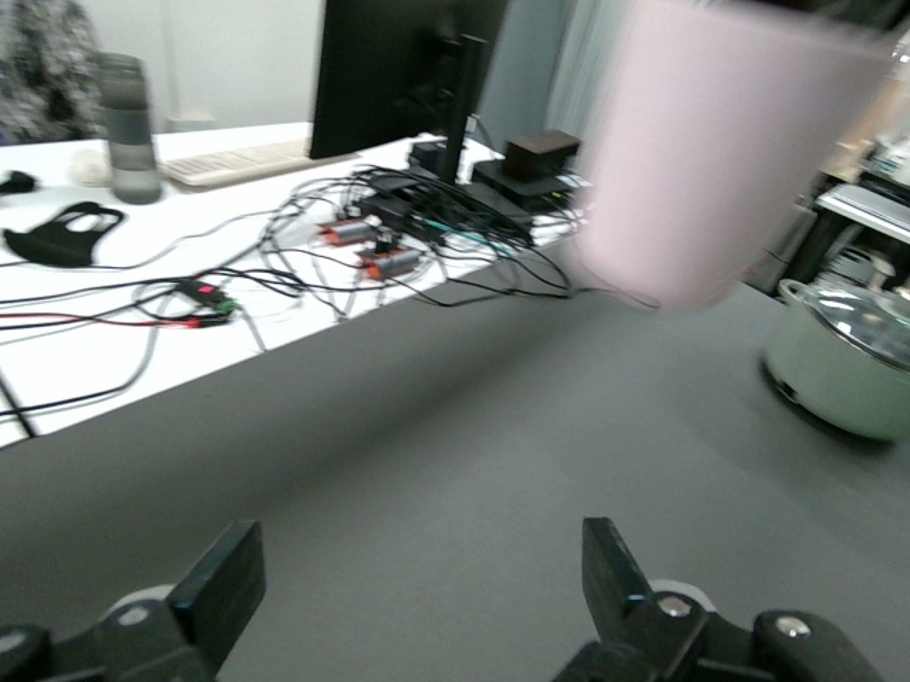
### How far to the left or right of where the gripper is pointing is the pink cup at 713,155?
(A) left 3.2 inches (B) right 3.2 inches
B

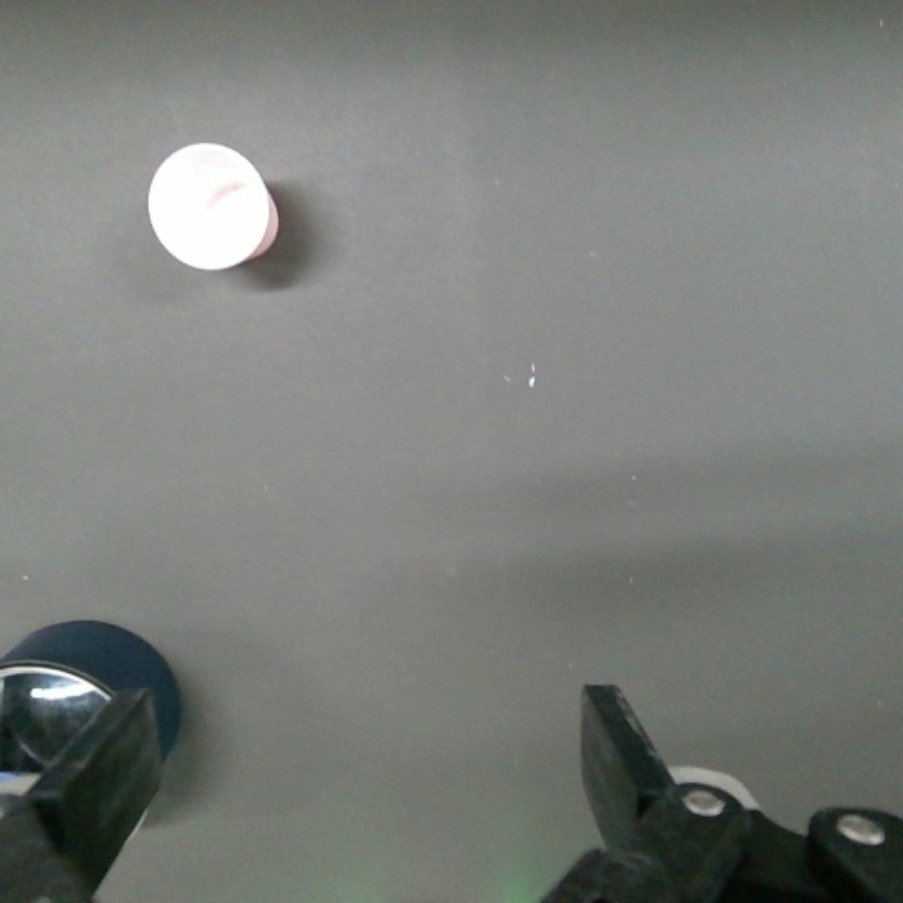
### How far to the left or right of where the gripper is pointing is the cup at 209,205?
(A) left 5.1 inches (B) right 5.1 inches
A

